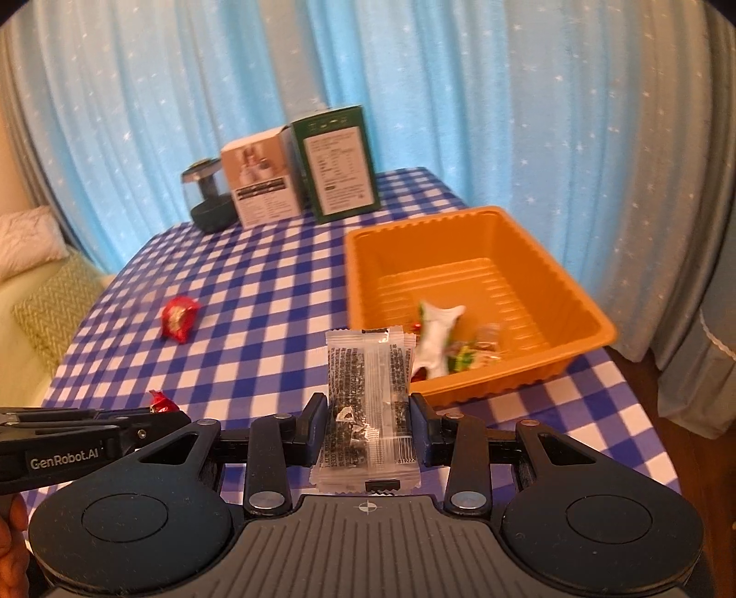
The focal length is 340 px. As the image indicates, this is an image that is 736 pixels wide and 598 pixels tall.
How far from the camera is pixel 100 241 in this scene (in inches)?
47.66

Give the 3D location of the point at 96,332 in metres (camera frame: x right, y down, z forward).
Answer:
(-0.512, 0.027, 0.504)

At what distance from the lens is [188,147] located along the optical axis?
894 millimetres

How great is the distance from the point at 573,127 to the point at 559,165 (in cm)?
11.9

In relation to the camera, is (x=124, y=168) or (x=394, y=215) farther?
(x=124, y=168)

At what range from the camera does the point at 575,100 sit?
0.631 meters

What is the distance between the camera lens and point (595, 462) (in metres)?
0.062

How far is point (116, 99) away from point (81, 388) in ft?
3.333

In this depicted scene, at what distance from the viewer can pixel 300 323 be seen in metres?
0.420

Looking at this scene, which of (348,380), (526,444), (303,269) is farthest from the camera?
(303,269)

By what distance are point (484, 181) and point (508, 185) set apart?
7.1 cm

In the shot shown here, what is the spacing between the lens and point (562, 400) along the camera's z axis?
26.4cm

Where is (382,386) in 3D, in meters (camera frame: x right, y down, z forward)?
(0.006, 0.028, 0.141)

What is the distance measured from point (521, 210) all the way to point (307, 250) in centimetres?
66.1

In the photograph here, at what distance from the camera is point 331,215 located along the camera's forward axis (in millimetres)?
622

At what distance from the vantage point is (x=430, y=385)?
0.236 m

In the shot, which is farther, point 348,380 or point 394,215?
point 394,215

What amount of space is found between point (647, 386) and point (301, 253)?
1.325m

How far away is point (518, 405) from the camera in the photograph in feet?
0.899

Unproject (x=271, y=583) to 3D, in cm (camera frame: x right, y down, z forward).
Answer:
(-1.4, 3.8, 3.7)

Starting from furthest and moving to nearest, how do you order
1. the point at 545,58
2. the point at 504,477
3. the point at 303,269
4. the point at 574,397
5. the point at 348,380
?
the point at 545,58 → the point at 303,269 → the point at 574,397 → the point at 504,477 → the point at 348,380

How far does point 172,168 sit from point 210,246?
0.550 meters

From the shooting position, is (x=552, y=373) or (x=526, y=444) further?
(x=552, y=373)
